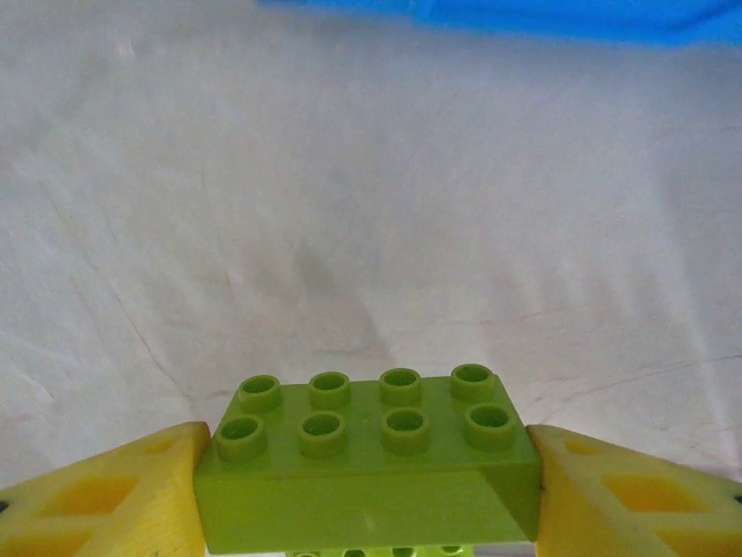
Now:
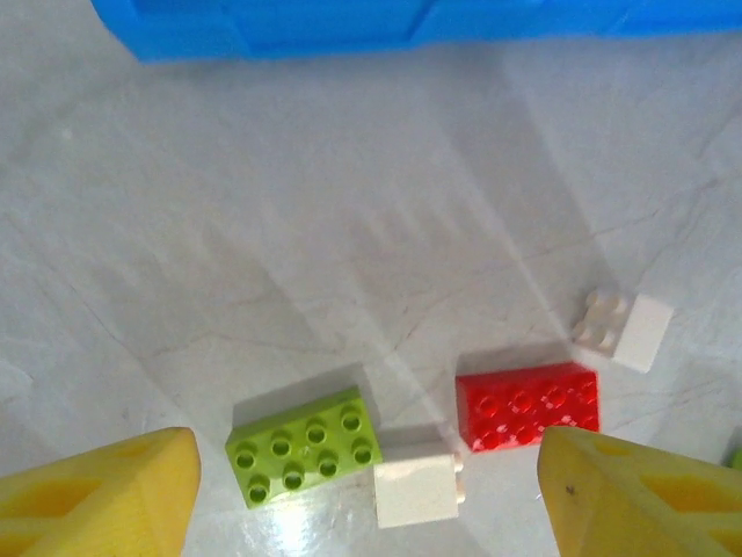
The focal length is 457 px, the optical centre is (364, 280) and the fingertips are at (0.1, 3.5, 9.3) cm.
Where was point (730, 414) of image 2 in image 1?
out of view
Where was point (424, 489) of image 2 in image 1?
out of view
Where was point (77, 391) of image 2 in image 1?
[106, 424]
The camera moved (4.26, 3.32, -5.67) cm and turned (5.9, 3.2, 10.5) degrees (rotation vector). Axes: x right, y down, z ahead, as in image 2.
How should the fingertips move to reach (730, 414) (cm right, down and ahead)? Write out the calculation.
Same point in image 1: out of view, so can't triangulate
Depth ≈ 24.2 cm
Right of the camera ≈ 19.7 cm
Down from the camera ≈ 7.2 cm
Offset = (right, down, depth) − fingertips = (19.7, 7.2, 24.2) − (0.1, 3.5, 9.3) = (19.6, 3.7, 14.9) cm
Is that point where the fingertips would close? no
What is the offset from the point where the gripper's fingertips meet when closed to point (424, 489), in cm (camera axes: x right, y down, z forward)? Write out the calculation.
Same point in image 1: out of view, so can't triangulate
Depth ≈ 21.1 cm
Right of the camera = (x − centre x) × depth ÷ focal length = (424 − 364) × 21.1 ÷ 457 = 2.8 cm
Down from the camera = (y − centre y) × depth ÷ focal length = (489 − 280) × 21.1 ÷ 457 = 9.6 cm
Offset = (right, down, depth) − fingertips = (2.8, 9.6, 21.1) − (0.1, 3.5, 9.3) = (2.7, 6.1, 11.8) cm
Is that point where the fingertips would close? no
